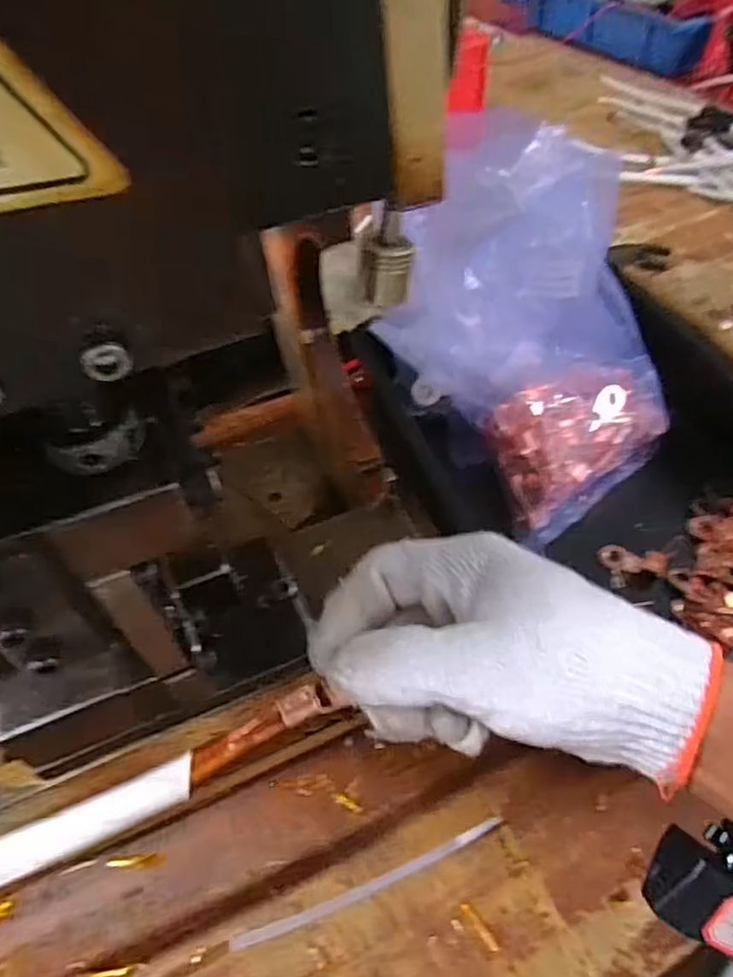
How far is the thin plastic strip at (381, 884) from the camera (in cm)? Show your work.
Opposite edges: (229, 951), (501, 826)
Physical size ≈ 15.2 cm
Size in pixels = sqrt((501 - 229)^2 + (951 - 826)^2) = 299 px
Focal length ≈ 650 px
Depth = focal length * physical size / size in pixels = 650 * 15.2 / 299 = 33.0 cm
